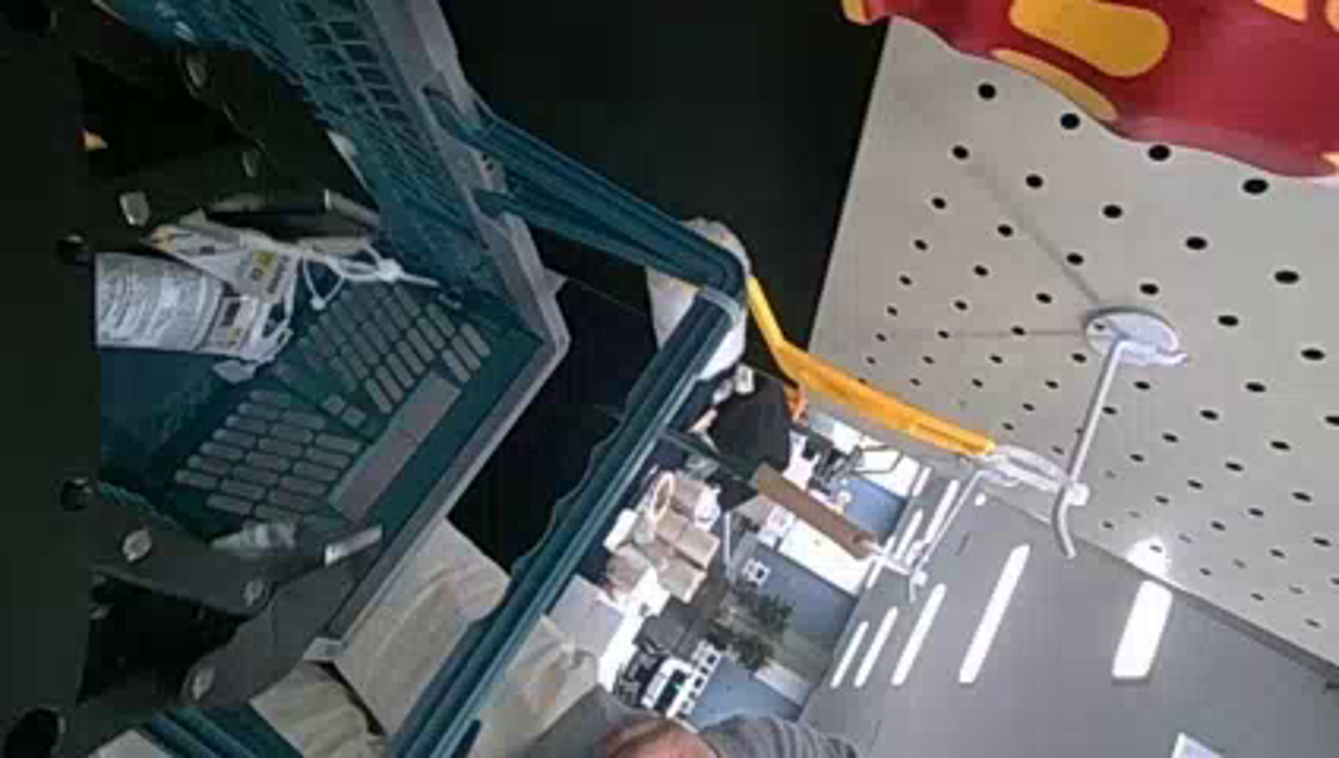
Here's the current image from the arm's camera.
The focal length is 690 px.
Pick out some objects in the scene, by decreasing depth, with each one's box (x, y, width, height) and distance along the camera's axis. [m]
- teal plastic basket: [104, 0, 641, 758]; 0.371 m
- yellow strap: [748, 278, 250, 177]; 0.290 m
- white metal hook: [1052, 310, 135, 249]; 0.288 m
- white pegboard: [812, 22, 527, 641]; 0.284 m
- red and yellow object: [843, 0, 496, 177]; 0.115 m

